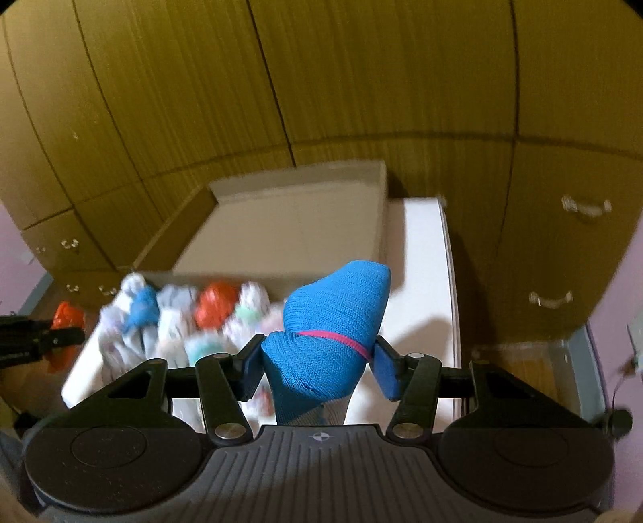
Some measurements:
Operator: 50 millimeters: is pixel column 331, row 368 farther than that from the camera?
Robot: Yes.
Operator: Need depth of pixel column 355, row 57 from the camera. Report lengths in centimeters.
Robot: 32.6 centimeters from the camera.
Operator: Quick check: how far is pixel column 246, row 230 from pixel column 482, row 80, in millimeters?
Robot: Estimated: 414 millimeters.
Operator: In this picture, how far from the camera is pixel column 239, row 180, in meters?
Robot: 0.494 meters from the camera.
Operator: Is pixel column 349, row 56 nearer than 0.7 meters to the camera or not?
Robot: Yes.
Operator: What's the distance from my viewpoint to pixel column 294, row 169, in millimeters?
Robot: The camera is 464 millimeters from pixel column 294, row 169.
